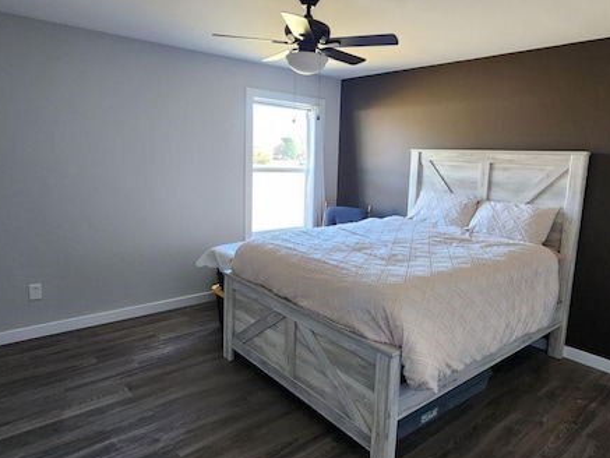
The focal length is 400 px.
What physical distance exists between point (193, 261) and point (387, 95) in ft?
9.30

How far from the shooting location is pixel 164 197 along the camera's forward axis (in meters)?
3.92

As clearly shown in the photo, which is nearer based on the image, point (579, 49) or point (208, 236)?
point (579, 49)

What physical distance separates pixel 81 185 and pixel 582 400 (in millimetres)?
4124

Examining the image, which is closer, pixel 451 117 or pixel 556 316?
pixel 556 316

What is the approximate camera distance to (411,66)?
4.10 metres

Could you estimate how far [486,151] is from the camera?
140 inches

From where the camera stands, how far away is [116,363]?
10.1 feet

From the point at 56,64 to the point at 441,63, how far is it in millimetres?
3441

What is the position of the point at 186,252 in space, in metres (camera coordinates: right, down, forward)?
(-1.17, 0.22, 4.13)

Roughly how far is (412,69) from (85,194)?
11.3ft

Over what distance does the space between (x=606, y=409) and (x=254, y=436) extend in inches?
87.6

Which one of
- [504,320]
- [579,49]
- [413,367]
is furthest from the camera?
[579,49]

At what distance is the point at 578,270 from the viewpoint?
3.05m

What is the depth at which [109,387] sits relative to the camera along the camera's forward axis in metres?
2.77

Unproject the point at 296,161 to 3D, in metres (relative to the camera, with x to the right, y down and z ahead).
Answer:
(-0.09, -0.85, 4.91)

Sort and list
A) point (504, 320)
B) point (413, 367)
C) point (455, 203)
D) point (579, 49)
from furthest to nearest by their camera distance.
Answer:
point (455, 203), point (579, 49), point (504, 320), point (413, 367)

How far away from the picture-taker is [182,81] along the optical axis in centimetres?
383

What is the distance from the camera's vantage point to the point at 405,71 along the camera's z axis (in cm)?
430

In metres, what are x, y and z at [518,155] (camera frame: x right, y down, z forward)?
(1.88, -0.65, 3.33)

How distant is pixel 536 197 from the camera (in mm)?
3240

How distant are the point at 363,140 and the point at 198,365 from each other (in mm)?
3169
